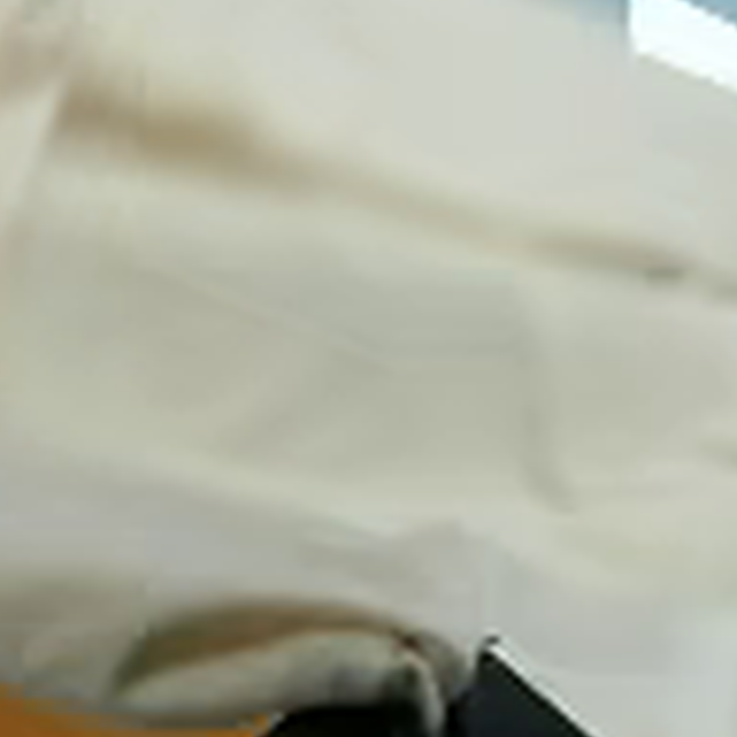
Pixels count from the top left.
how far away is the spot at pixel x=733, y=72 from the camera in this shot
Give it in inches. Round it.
29 inches
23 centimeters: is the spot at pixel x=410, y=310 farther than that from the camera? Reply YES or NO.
YES
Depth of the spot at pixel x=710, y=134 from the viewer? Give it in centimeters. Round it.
67 centimeters
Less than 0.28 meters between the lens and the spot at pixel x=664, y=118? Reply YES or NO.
NO
